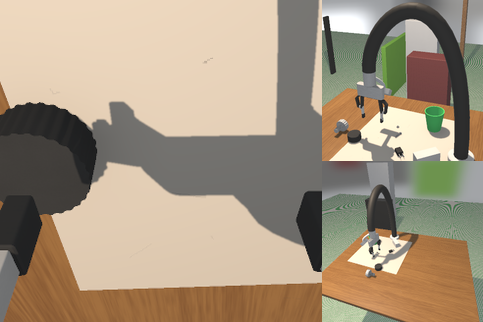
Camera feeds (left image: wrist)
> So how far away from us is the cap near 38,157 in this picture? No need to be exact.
17 centimeters.
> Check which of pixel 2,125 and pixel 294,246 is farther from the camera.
Pixel 294,246.
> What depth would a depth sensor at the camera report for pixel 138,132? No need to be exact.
19 centimeters.
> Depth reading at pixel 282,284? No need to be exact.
29 centimeters.
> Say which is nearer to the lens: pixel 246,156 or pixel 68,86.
Pixel 68,86.
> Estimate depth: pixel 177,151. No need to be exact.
20 centimeters.
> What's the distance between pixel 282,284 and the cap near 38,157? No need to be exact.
21 centimeters.
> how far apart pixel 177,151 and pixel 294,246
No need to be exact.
12 centimeters.
